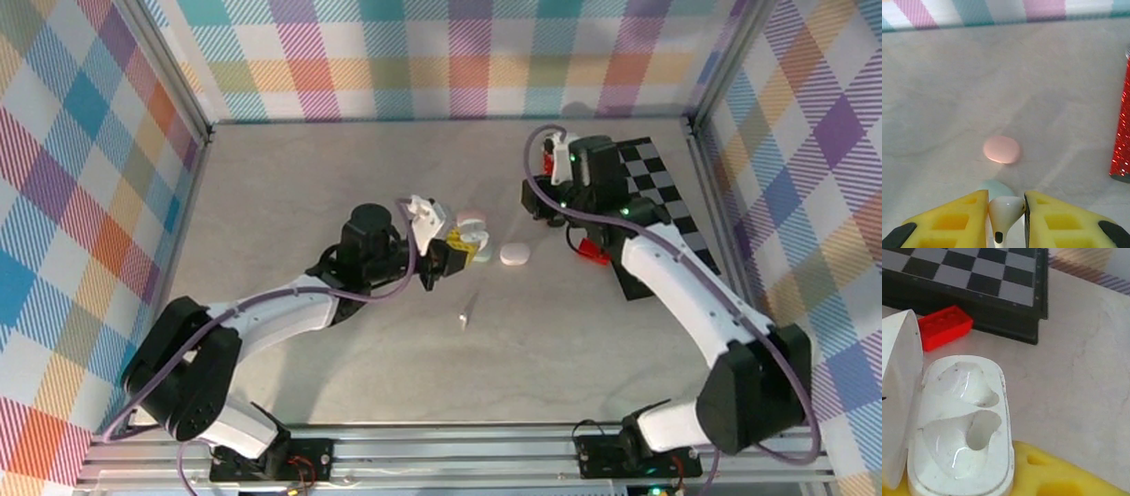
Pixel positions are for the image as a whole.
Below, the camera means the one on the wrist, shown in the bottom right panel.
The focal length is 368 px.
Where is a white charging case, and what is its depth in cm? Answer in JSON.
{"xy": [960, 455], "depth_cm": 6.9}
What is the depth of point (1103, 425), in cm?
36.2
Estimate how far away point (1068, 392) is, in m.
0.39
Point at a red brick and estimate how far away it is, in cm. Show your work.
Position in the image: (944, 327)
Opposite edges: (938, 311), (950, 341)
Apparent size = √((950 − 938)² + (341 − 311)²) = 32 px
True size ≈ 3.6 cm
Depth = focal length × true size / apparent size = 368 × 3.6 / 32 = 41.4 cm
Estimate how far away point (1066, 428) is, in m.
0.35
